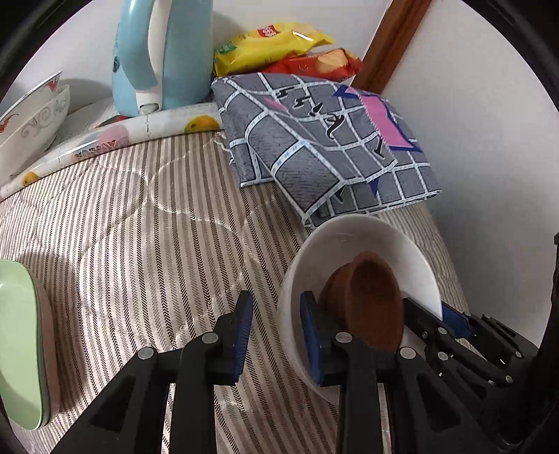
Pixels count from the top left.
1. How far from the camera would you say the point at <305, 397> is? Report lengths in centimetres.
12.6 cm
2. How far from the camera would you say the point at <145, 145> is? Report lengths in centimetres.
18.9 cm
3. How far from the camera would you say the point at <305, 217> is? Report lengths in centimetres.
14.8 cm
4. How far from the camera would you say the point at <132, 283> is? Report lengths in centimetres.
13.3 cm
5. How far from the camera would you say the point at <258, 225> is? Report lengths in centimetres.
17.9 cm
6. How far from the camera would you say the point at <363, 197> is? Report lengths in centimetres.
21.6 cm
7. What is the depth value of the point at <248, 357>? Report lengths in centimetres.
13.2 cm
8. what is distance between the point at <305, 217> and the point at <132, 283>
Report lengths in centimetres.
13.7 cm
